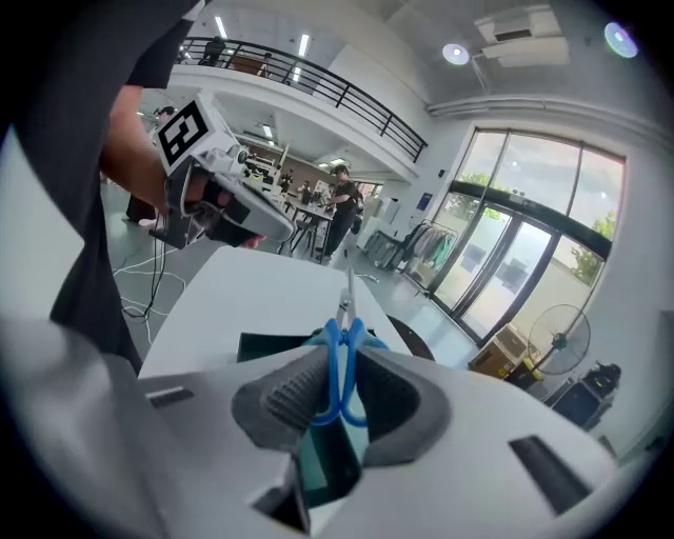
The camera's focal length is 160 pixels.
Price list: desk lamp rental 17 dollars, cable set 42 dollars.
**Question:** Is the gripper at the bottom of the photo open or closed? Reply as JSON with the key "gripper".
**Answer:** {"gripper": "closed"}

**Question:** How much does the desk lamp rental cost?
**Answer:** 17 dollars

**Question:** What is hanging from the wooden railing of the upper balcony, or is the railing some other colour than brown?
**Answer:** The railing is black, not brown.

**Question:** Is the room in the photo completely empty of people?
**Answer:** No, there are people in the room.

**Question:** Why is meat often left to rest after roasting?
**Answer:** Resting helps the meat keep its juices when it is cut.

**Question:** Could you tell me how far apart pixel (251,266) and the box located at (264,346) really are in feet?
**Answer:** 1.0 feet

